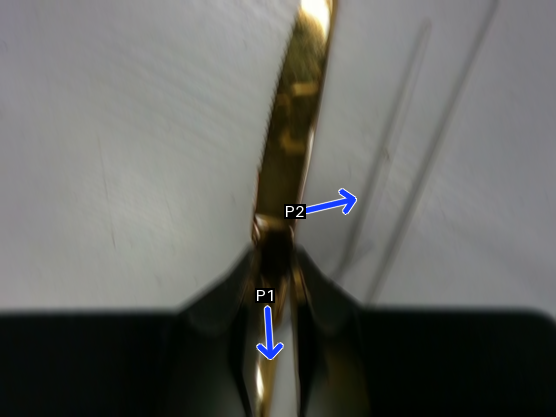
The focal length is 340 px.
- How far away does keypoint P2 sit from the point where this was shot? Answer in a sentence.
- Relative to the camera, keypoint P2 sits at a depth of 145mm.
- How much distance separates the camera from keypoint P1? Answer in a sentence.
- Looking through the camera, keypoint P1 is about 158mm away.
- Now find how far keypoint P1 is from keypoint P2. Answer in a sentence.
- Between keypoint P2 and keypoint P1, the distance is 82mm.
